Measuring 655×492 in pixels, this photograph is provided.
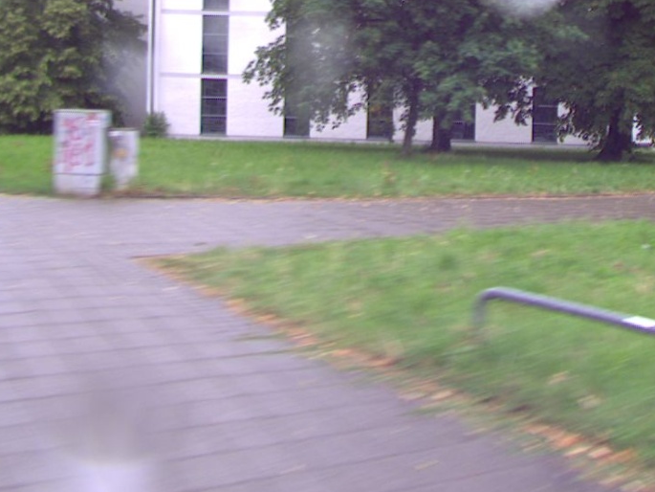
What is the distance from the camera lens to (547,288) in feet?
22.4

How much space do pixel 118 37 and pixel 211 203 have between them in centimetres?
4072

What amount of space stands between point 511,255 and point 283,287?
8.08ft

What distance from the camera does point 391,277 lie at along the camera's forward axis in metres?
6.91

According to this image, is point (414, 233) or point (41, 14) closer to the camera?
point (414, 233)

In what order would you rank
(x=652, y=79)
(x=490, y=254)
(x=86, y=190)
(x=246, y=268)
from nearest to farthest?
(x=246, y=268) < (x=490, y=254) < (x=86, y=190) < (x=652, y=79)

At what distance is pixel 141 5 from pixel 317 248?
162 feet

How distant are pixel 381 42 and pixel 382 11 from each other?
0.68m

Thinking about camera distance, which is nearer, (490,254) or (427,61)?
(490,254)

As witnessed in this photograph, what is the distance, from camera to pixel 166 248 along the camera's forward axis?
26.5ft

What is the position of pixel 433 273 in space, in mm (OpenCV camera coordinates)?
(815, 198, 7213)

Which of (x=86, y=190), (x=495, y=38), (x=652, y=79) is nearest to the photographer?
(x=86, y=190)

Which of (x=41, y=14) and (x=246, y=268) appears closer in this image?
(x=246, y=268)

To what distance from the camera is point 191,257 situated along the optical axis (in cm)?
764

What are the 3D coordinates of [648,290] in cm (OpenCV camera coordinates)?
(234, 31, 683)

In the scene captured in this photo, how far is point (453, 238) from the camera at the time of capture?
8517 mm

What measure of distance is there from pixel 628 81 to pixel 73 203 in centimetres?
1635

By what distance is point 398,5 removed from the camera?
68.9ft

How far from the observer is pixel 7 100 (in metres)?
44.9

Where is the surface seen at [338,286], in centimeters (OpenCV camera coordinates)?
(8, 26, 661)

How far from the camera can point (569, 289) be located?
22.2ft

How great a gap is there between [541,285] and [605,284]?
0.65 metres

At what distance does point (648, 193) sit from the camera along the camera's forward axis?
15.4 metres
